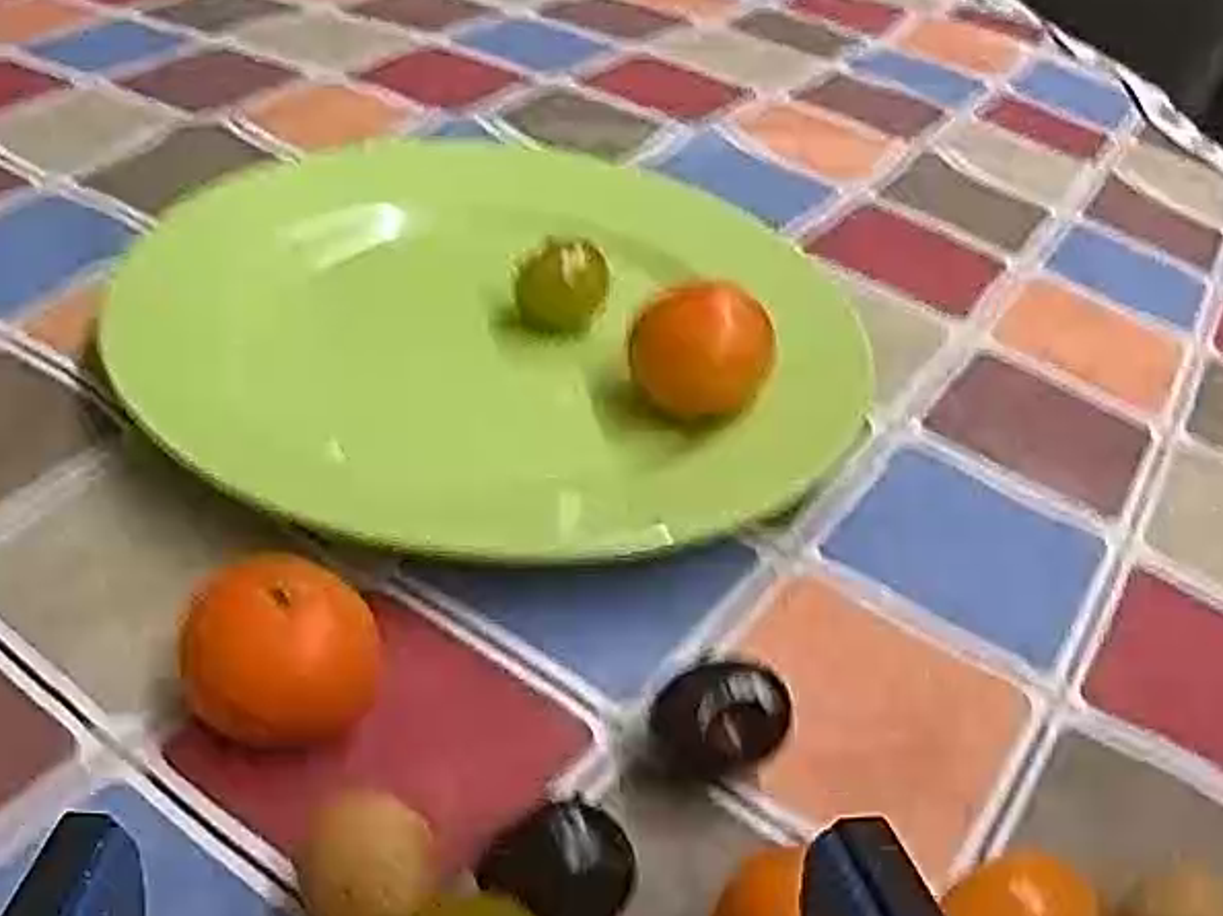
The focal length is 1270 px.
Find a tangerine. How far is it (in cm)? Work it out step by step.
Pixel: (274, 643)
Opposite edges: (180, 651), (379, 651)
Apparent size = 379 − 180 = 199 px
Physical size ≈ 3.9 cm
Depth = focal length × physical size / apparent size = 1270 × 3.9 / 199 = 24.9 cm
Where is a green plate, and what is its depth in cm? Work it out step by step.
Pixel: (307, 328)
Opposite edges: (97, 341), (869, 364)
Apparent size = √((869 − 97)² + (364 − 341)²) = 772 px
Physical size ≈ 21.4 cm
Depth = focal length × physical size / apparent size = 1270 × 21.4 / 772 = 35.2 cm
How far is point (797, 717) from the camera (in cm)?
27.0
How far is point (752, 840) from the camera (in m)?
0.24
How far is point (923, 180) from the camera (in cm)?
51.1
